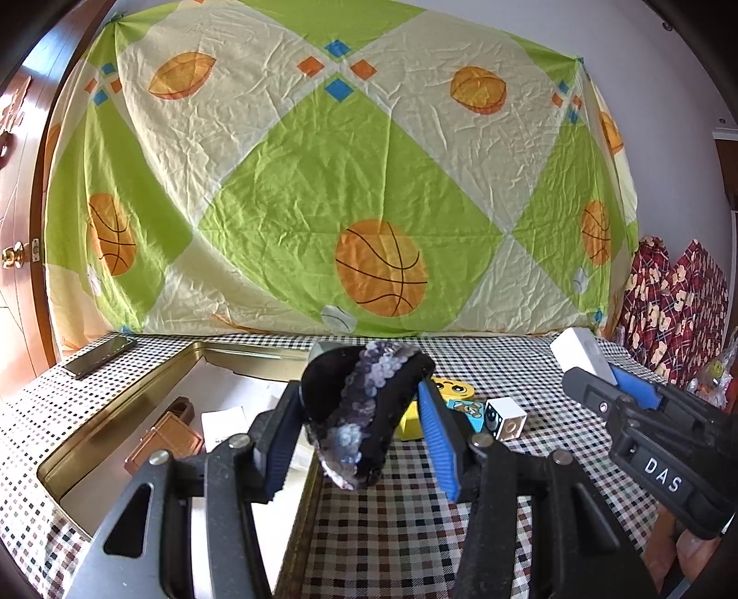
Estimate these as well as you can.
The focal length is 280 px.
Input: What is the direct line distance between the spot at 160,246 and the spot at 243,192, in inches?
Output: roughly 7.2 inches
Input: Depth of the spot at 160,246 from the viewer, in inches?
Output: roughly 15.4 inches
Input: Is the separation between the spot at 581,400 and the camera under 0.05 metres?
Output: no
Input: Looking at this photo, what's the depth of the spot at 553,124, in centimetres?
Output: roughly 40.8 centimetres
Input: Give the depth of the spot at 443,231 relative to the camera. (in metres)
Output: roughly 0.445 metres
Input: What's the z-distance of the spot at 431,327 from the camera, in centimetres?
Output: roughly 50.2 centimetres
